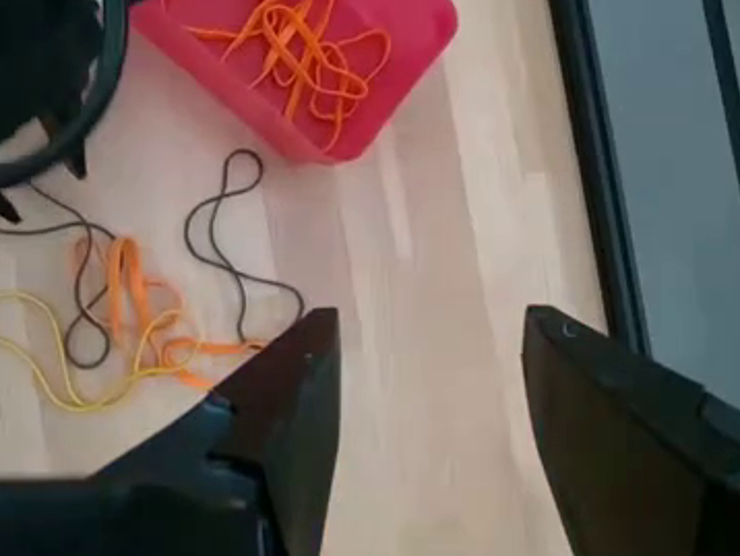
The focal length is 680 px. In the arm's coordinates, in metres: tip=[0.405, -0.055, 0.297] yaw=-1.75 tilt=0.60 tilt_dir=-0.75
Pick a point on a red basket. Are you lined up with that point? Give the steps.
Red basket: pixel (290, 1)
Spot straight below the gripper: (199, 328)
Offset right in the image ≈ 0.047 m
Offset up in the image ≈ 0.205 m
Image right, in the arm's axes = (cos(yaw), sin(yaw)) = (cos(-1.75), sin(-1.75)) = (-0.178, -0.984)
Image up, in the arm's axes = (-sin(yaw), cos(yaw)) = (0.984, -0.178)
Move = offset right · image right + offset up · image up = 0.047 · (-0.178, -0.984) + 0.205 · (0.984, -0.178) = (0.193, -0.083) m
New position = tip + move = (0.405, -0.055) + (0.193, -0.083) = (0.598, -0.138) m
Length of the move = √(0.193² + (-0.083)²) = 0.210 m
Lined up (within 0.02 m)? 0.210 ≥ 0.02, so no
